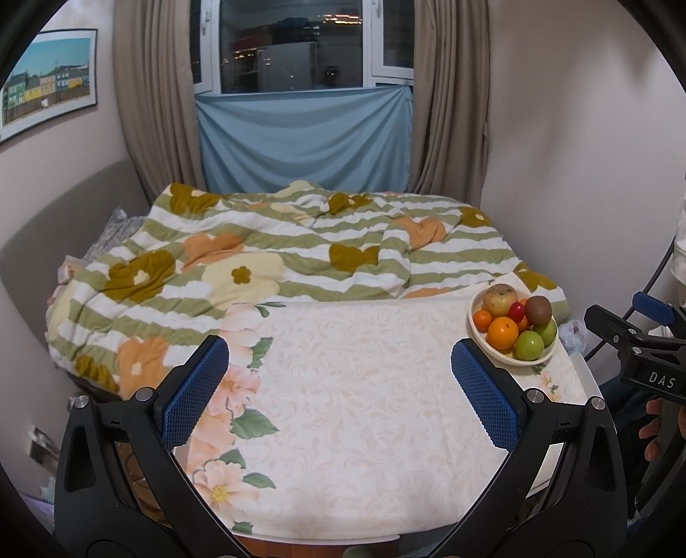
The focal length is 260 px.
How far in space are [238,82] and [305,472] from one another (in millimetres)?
1745

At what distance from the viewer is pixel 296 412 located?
321 mm

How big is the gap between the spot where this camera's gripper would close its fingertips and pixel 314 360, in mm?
292

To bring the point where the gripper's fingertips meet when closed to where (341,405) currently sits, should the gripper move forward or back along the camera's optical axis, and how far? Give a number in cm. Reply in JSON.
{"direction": "forward", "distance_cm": 20.1}

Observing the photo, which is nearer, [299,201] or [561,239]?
[561,239]

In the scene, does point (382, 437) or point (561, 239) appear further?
point (561, 239)

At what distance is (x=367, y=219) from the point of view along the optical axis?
44.73 inches

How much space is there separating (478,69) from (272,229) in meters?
1.40

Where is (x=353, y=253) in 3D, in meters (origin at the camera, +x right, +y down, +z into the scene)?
(0.039, -0.028, 0.883)

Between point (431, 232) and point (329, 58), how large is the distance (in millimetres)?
1148

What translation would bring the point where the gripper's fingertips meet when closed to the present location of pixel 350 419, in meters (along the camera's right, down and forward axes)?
(0.012, 0.178, 0.183)

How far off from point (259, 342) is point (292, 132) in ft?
4.42

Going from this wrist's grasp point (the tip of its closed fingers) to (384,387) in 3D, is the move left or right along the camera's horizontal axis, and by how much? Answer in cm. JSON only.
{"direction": "right", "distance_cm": 6.3}

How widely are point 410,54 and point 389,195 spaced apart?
901mm

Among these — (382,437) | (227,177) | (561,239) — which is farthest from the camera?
(227,177)

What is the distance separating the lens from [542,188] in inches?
34.39

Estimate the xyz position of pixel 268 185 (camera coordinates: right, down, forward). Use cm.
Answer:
(-46.4, -48.4, 157.9)

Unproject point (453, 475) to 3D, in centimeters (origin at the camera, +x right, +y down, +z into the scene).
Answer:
(14.3, 27.1, 23.0)

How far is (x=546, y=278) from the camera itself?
647mm

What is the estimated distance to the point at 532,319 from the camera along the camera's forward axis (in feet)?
1.17

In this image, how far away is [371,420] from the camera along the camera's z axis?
1.022 ft

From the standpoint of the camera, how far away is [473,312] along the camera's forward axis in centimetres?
43.5

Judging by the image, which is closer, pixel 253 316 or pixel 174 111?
pixel 253 316

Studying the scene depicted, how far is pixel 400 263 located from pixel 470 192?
0.96 metres

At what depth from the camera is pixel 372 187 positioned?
1.64 metres

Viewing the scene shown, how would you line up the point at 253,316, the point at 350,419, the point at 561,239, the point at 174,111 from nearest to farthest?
the point at 350,419, the point at 253,316, the point at 561,239, the point at 174,111

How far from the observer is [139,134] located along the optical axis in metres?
1.07
